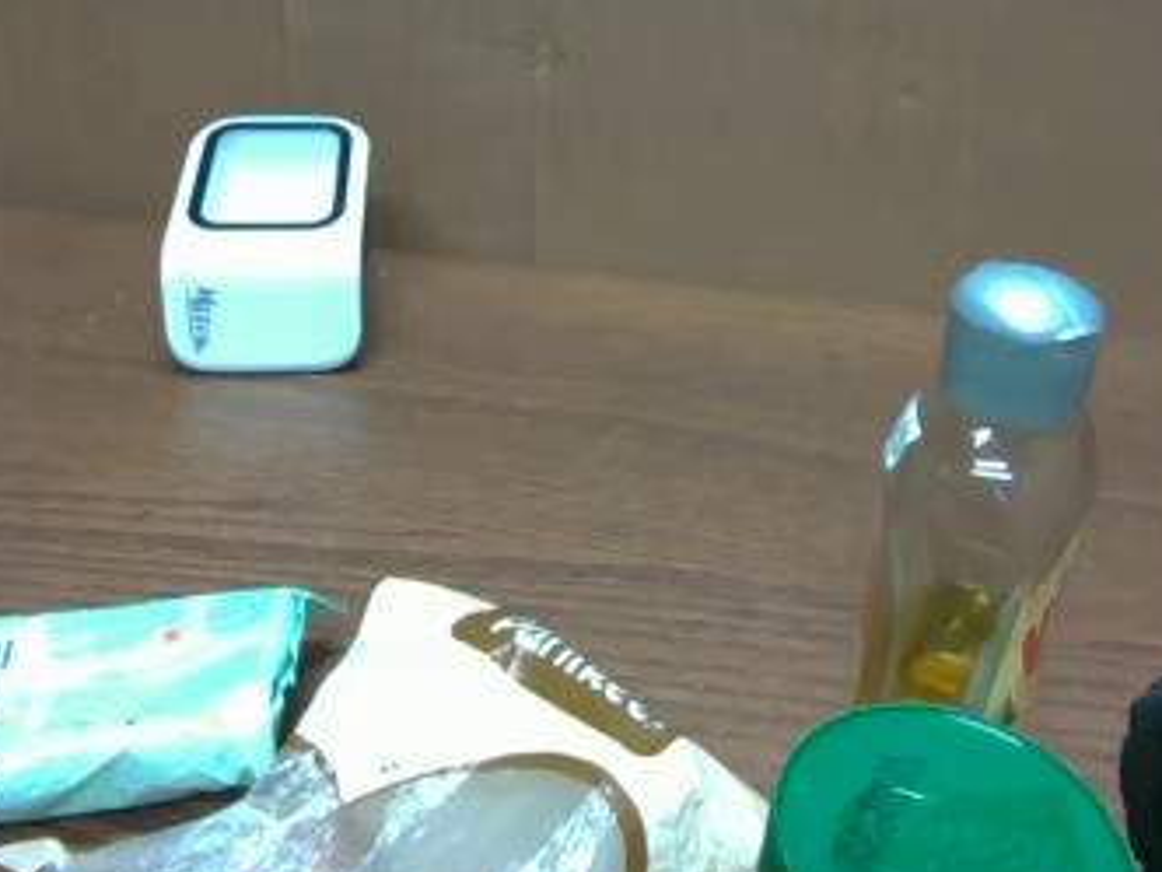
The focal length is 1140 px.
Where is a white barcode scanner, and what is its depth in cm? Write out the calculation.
Location: (267, 208)
Edges: (166, 243), (362, 243)
Span in the image = 362 - 166 = 196 px
True span ≈ 8.7 cm
Distance = focal length * true span / span in the image = 1140 * 8.7 / 196 = 50.6 cm
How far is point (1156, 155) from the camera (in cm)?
54.3
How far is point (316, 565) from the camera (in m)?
0.40
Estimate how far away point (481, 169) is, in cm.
63.6
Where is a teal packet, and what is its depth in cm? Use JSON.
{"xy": [138, 688], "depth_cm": 31.2}
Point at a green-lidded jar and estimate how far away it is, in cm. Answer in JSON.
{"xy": [946, 842], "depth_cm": 20.6}
